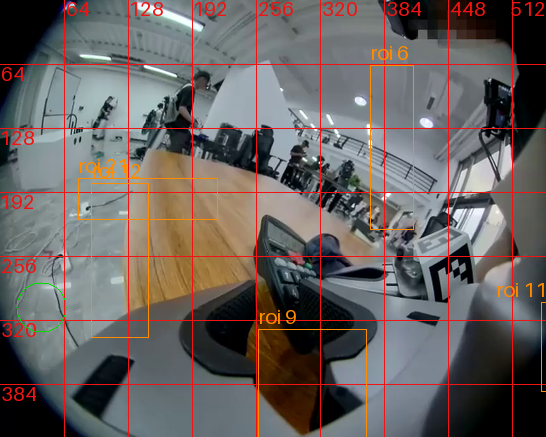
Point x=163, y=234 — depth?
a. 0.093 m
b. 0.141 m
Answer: b
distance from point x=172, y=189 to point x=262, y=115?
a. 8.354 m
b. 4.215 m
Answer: b
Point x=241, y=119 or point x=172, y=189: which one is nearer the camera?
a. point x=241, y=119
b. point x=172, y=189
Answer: b
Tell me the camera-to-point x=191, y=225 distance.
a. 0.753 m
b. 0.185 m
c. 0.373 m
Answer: b
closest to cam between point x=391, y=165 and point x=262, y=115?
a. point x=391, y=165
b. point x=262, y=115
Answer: b
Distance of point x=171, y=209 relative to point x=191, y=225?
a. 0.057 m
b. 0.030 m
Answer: a
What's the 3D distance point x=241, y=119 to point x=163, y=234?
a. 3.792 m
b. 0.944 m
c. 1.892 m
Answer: a
